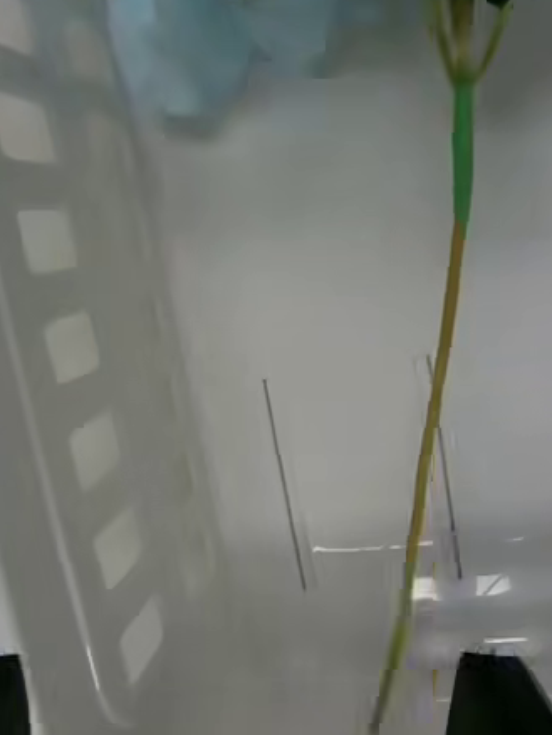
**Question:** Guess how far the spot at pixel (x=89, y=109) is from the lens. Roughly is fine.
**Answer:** Somewhere near 7 inches.

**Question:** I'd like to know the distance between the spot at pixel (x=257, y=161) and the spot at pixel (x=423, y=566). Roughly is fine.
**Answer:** About 5 inches apart.

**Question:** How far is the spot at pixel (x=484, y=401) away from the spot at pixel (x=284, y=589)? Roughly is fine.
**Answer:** Around 4 inches.

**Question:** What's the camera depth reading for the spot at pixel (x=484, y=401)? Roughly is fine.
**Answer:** 8 inches from the camera.

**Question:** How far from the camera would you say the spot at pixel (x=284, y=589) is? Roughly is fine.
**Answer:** About 9 inches from the camera.

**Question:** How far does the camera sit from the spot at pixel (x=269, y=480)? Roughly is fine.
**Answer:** I'd say 9 inches.

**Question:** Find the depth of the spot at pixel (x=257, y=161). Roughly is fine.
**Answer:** Somewhere near 8 inches.

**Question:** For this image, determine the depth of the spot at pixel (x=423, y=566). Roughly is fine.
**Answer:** It's roughly 9 inches from the lens.

